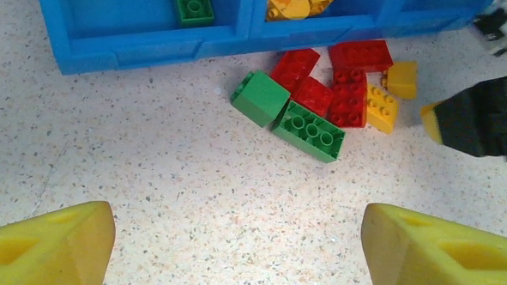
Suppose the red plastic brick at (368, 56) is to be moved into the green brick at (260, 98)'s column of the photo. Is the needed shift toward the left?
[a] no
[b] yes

b

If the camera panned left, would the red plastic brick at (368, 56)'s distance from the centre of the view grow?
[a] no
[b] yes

b

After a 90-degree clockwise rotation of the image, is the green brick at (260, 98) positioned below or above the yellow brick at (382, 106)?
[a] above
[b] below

a

